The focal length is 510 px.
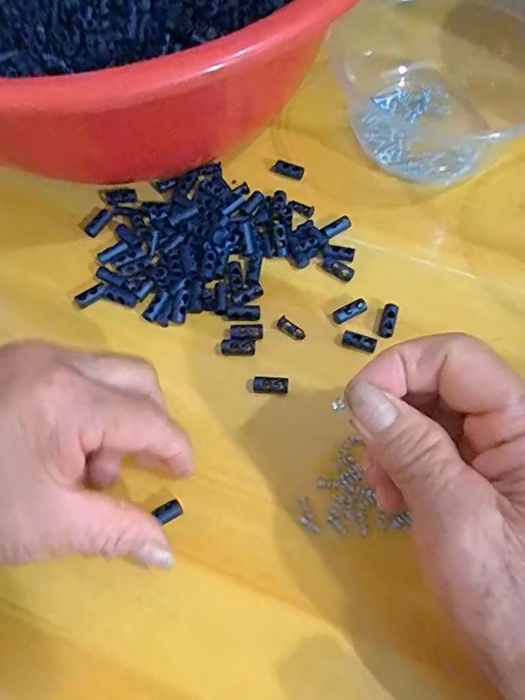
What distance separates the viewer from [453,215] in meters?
0.312

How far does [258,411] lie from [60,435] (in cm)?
11.1

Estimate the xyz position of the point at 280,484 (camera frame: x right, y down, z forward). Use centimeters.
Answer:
(0.9, 6.5, 24.7)

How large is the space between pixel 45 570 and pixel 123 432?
85 mm

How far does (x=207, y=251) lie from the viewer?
0.944ft

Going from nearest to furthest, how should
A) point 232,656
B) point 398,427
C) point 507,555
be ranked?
point 507,555, point 398,427, point 232,656

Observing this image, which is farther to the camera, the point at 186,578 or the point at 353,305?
the point at 353,305

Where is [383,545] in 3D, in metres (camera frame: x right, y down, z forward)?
(0.055, 0.089, 0.232)

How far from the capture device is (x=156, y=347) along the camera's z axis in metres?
0.278

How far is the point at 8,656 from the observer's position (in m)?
0.215

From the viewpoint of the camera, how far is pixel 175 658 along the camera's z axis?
0.722 ft

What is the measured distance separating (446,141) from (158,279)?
204mm

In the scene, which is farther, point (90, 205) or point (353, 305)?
point (90, 205)

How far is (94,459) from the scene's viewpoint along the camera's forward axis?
0.745 ft

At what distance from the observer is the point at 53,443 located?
174mm

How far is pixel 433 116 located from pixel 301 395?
211 millimetres

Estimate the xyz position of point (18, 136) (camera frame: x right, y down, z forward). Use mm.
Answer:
(-106, -93, 221)

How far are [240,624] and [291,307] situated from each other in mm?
159

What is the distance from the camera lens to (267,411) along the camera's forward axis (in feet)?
0.864

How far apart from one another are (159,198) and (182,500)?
0.186 meters

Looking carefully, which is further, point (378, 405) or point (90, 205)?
point (90, 205)

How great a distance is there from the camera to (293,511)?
0.793ft

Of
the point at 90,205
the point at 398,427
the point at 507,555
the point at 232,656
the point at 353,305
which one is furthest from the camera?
the point at 90,205
